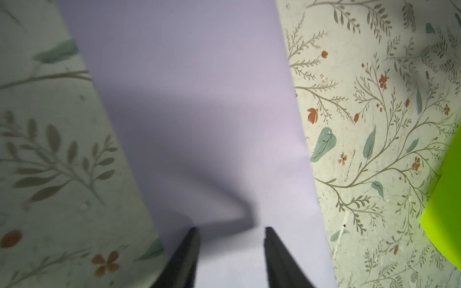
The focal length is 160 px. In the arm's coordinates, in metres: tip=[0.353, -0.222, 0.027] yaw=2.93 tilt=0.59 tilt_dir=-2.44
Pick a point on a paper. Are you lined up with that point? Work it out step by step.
Paper: at (188, 63)
Going straight down, the gripper lands at: (224, 226)
Offset right in the picture ≈ -0.022 m
Offset up in the picture ≈ 0.093 m
Picture right, in the arm's axes = (cos(yaw), sin(yaw)) = (cos(2.93), sin(2.93)) = (-0.978, 0.210)
Picture up, in the arm's axes = (-sin(yaw), cos(yaw)) = (-0.210, -0.978)
Move = offset right × picture right + offset up × picture up = -0.022 × (-0.978, 0.210) + 0.093 × (-0.210, -0.978) = (0.002, -0.096) m
Goal = tip + move = (0.353, -0.222) + (0.002, -0.096) = (0.355, -0.318) m
Length of the move = √(0.002² + (-0.096)²) = 0.096 m
Lined up (within 0.02 m)? 0.096 ≥ 0.02, so no
